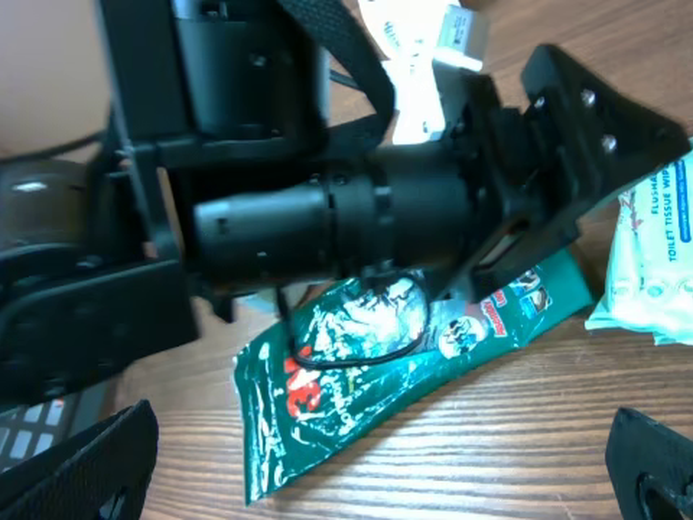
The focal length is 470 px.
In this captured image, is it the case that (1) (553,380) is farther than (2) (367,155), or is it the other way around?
(1) (553,380)

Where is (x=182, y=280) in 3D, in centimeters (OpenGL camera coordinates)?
(-5.2, -0.7, -15.5)

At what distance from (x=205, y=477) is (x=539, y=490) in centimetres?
29.4

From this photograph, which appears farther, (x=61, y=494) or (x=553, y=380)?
(x=553, y=380)

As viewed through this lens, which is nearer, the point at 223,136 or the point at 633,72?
the point at 223,136

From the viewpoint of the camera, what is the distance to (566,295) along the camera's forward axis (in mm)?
269

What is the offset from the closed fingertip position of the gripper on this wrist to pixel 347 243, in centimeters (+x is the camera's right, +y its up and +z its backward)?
(-0.6, 4.1, -8.6)

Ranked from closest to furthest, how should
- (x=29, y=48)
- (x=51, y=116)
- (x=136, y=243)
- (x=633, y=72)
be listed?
(x=136, y=243), (x=633, y=72), (x=29, y=48), (x=51, y=116)

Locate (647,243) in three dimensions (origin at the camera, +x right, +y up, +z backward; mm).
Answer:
(156, 9, -230)

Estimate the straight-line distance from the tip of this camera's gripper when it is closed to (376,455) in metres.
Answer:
0.251

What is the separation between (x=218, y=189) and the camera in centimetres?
17.2

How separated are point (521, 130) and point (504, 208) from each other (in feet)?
0.110

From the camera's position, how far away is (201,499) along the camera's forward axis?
41.4 cm

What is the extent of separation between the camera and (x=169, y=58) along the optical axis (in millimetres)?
142

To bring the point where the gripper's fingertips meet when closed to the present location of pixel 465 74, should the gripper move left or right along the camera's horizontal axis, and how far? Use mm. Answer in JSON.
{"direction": "right", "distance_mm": 41}

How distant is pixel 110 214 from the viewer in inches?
6.22

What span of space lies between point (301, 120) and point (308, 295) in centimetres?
28.7

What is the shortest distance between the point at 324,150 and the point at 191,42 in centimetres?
6.1

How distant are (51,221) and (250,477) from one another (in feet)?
0.917

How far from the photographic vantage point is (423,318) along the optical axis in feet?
1.074

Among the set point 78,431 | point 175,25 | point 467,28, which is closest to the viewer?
point 175,25

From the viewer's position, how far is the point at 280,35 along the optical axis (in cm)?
14.4

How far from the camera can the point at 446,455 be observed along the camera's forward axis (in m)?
0.292

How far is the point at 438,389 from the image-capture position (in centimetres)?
31.4

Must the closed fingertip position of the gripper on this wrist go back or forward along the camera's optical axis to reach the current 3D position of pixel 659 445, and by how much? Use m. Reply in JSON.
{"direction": "back", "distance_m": 0.020}

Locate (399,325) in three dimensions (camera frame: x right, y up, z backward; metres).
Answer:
(0.039, -0.048, -0.339)

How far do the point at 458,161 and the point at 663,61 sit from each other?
9.18 inches
